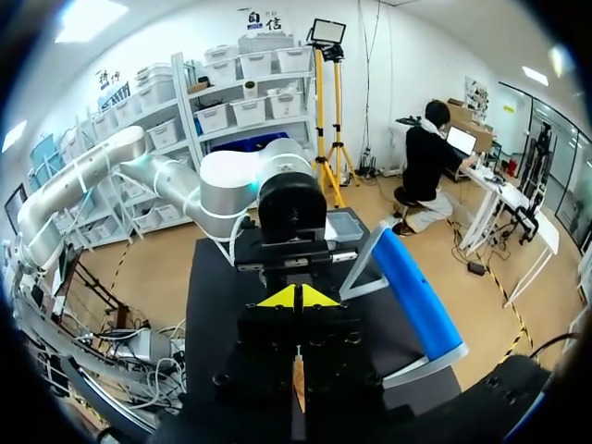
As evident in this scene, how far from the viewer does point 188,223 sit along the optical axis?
6.796 ft

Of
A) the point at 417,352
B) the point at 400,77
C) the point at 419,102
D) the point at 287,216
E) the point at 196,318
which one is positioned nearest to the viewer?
the point at 287,216

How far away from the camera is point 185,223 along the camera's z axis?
2076 mm

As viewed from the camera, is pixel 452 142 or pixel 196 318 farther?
pixel 452 142

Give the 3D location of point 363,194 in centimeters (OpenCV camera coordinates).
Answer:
(77.5, -26.0, 230.0)

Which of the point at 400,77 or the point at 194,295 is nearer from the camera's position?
the point at 194,295

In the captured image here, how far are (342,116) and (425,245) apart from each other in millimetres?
1772

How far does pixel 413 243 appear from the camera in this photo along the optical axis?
5.294 feet

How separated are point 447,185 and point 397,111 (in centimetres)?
133.1

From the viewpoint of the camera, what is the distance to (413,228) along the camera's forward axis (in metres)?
1.65

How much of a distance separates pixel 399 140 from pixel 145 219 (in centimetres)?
349.5

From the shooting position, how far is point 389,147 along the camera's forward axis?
8.522 feet

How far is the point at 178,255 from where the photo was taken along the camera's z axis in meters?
1.69

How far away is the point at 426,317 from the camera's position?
0.741 ft

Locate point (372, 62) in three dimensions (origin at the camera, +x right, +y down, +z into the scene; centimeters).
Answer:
(91.8, -194.2, 177.3)

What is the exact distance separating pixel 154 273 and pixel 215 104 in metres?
1.76

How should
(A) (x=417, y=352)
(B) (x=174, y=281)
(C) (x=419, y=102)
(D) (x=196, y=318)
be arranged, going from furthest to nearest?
(C) (x=419, y=102), (B) (x=174, y=281), (D) (x=196, y=318), (A) (x=417, y=352)

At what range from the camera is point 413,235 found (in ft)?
5.57

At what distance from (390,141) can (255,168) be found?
281.9 centimetres

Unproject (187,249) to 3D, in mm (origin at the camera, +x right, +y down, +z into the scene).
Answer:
(-1158, 344, 1752)

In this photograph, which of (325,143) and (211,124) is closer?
(211,124)

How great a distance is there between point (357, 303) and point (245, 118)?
1.55 metres

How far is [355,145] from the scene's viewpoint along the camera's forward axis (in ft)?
8.08
